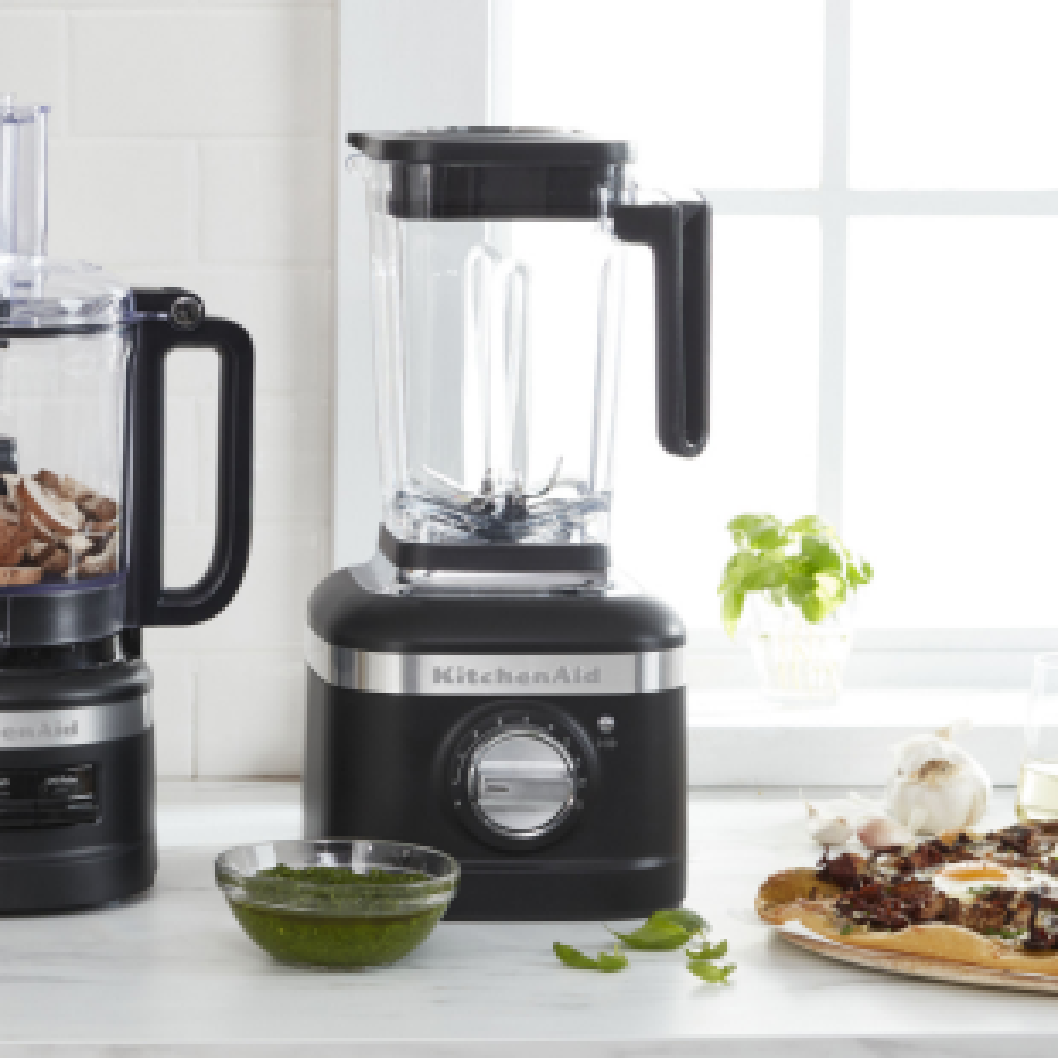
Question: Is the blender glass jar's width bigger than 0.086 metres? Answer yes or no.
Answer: yes

